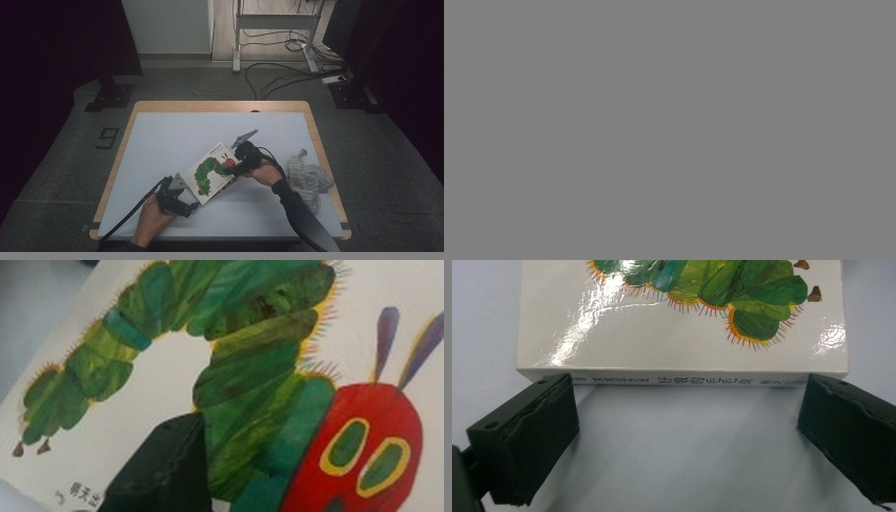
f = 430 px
Prompt: Estimate how far the book at <287, 381> lies from point <93, 273> in the physical scene. Report lengths in centimeters.
Response: 13.8

Prompt: What's the distance from my viewpoint to the book at <287, 381> (centimeters)?
Response: 10.5

Prompt: i need the depth for point <93, 273>
Report lengths in centimeters.
Response: 21.1

Prompt: How far away does point <81, 339> sit from the point where this was shot (centimeters)?
Response: 19.0

Prompt: From the camera, how far is point <319, 355> (centimeters)?
Response: 10.3

Prompt: From the camera's viewpoint, is point <221, 470> closer in than point <62, 284>?
Response: yes

Prompt: how far is point <319, 355> from point <81, 339> in real life
Report lengths in centimeters.
Response: 12.0

Prompt: How far is point <370, 473> from point <264, 365> (centimeters)?
Response: 4.6

